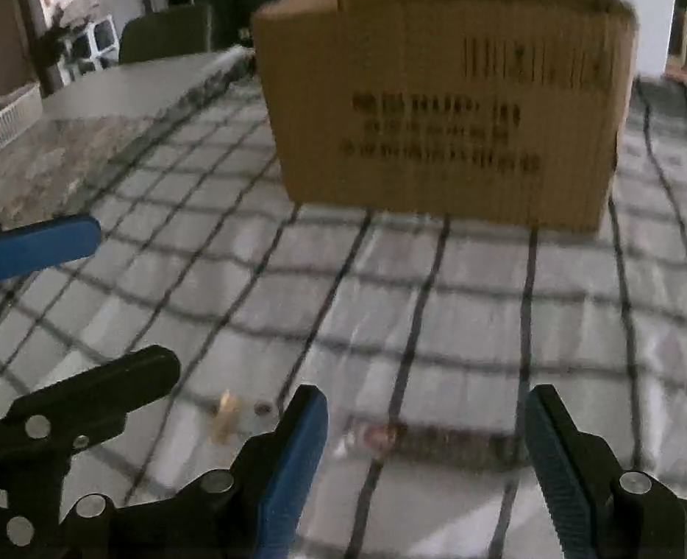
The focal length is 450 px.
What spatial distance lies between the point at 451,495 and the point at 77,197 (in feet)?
1.563

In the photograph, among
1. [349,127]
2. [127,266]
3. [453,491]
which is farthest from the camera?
[127,266]

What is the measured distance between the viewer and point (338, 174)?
1.018 ft

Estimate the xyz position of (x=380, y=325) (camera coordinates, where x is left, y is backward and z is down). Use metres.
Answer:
(-0.020, -0.248, 0.025)

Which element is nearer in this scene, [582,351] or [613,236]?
[582,351]

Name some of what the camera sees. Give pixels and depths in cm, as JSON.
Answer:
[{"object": "checked tablecloth", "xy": [492, 322], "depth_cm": 23.5}, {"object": "cardboard box", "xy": [446, 96], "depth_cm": 23.8}]

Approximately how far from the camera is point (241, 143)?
1.477 feet

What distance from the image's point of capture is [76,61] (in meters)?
1.853

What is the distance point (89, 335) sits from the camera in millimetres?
282

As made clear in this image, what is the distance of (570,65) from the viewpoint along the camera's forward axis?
0.195 metres

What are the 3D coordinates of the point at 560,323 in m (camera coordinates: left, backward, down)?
(-0.116, -0.225, 0.025)

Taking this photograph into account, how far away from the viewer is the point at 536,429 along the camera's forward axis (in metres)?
0.095

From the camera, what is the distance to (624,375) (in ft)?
0.625

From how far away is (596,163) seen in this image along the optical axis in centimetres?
22.8

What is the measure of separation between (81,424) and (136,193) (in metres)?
0.367

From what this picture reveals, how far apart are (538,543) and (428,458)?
0.059 m

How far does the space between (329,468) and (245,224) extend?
0.668 ft

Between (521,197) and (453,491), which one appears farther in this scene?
(521,197)
